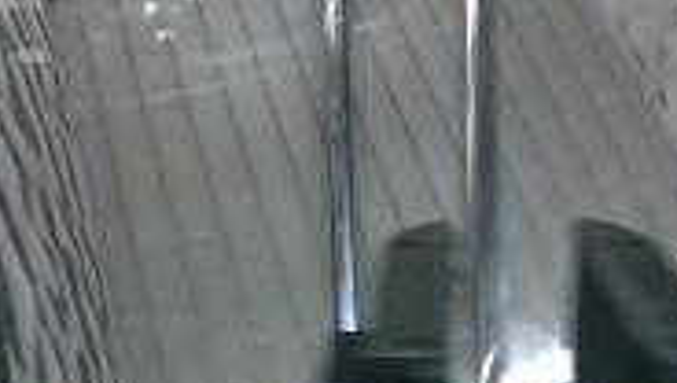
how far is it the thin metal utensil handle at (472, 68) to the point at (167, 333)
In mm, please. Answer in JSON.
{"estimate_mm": 104}

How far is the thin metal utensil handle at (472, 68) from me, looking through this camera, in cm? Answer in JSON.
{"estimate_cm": 22}

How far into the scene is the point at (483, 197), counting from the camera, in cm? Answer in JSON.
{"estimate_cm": 20}

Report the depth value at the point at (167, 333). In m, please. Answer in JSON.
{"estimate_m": 0.18}

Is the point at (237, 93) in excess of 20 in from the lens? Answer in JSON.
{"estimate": false}

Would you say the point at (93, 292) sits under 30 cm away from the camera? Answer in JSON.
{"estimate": true}

